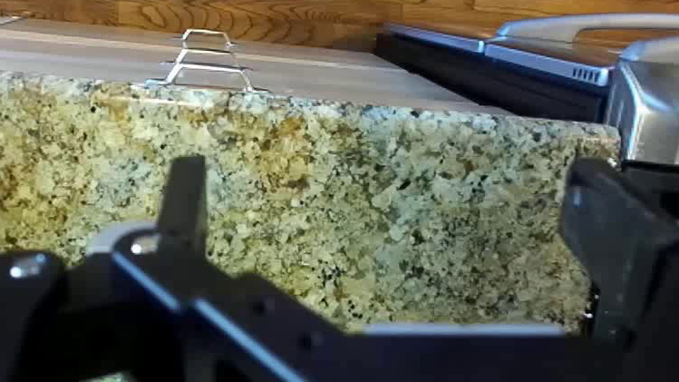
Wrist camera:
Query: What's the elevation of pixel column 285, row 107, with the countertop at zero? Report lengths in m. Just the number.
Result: 0.00
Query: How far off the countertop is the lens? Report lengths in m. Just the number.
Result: 0.58
